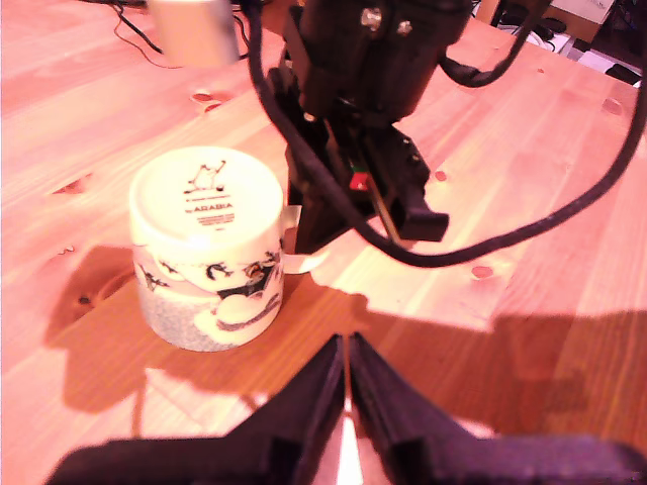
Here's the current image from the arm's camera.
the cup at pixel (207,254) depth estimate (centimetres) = 19.8
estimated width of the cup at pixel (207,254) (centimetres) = 8.4
